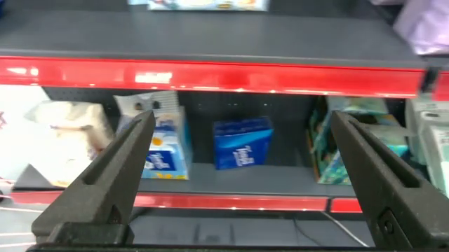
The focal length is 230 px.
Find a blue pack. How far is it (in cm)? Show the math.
Location: (242, 136)
Edges: (215, 146), (270, 140)
Size in pixels = √((270 - 215)² + (146 - 140)²) = 55 px
Actual size ≈ 14.3 cm
Distance from the camera = focal length × actual size / size in pixels = 230 × 14.3 / 55 = 59.8 cm
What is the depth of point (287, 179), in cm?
65.2
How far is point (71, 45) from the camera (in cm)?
33.7
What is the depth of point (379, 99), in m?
0.57
